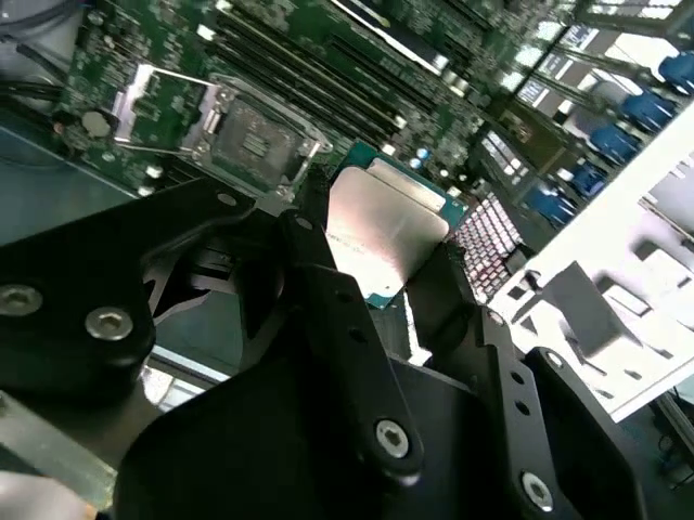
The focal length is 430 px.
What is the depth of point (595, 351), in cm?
27.8
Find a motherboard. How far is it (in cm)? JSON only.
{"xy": [254, 94], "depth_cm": 31.8}
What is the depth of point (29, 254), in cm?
6.8
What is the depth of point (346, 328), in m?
0.078
